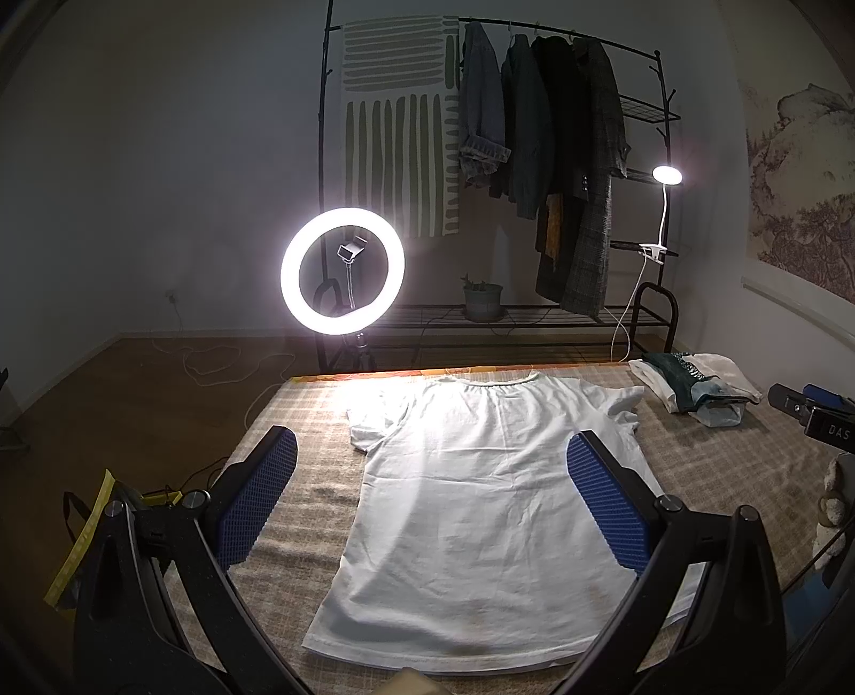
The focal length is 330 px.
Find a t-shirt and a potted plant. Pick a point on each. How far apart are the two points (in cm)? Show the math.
T-shirt: pixel (481, 508), depth ~ 35.2 cm
Potted plant: pixel (482, 300), depth ~ 118.0 cm
Gap in the image plane ~ 36.7 cm
Depth gap = 118.0 - 35.2 = 82.8 cm
Distance = sqrt(gap in the image plane**2 + depth gap**2) = sqrt(36.7**2 + 82.8**2) = 90.6 cm
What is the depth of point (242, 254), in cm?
150.1
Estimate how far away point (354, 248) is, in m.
0.57
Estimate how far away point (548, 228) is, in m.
1.07
